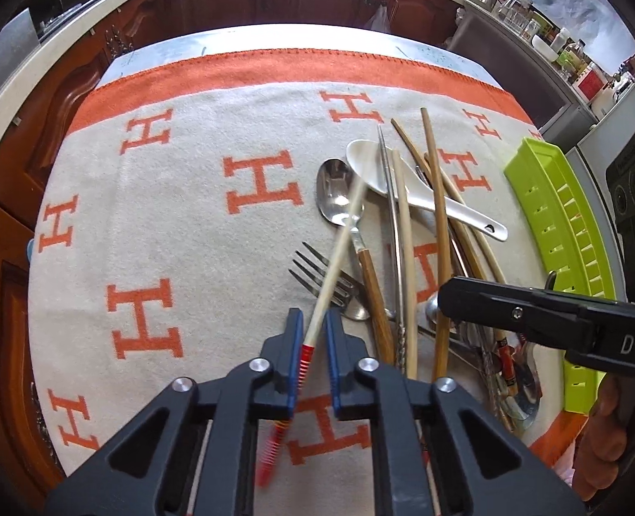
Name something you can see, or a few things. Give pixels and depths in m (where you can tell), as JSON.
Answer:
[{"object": "fork", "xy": [318, 275], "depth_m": 0.140}, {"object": "H-patterned cloth", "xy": [156, 218], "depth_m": 0.134}, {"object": "lime green slotted tray", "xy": [570, 243]}, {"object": "white ceramic spoon", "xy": [419, 193], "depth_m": 0.159}, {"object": "steel spoon", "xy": [334, 193], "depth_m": 0.150}]

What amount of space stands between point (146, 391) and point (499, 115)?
46.8 cm

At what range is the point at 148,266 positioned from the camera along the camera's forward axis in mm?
125

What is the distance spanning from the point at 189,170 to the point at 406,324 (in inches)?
6.41

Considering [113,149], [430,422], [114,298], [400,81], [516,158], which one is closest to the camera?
[430,422]

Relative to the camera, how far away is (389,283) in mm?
145

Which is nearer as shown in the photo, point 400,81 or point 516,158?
point 516,158

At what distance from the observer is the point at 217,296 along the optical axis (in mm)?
127

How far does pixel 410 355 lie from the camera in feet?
0.40

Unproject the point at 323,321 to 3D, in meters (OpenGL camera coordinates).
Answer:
(0.003, -0.032, -0.126)

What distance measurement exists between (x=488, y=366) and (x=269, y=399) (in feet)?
0.47

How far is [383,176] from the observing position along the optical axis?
15.8cm

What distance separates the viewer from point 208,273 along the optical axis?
0.427 ft

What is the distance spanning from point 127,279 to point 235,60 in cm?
22.7

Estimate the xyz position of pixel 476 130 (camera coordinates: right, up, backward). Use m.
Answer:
(0.177, 0.140, -0.217)

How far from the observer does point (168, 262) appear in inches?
5.03

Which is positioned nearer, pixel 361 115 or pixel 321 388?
pixel 321 388

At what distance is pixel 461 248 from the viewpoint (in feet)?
0.51
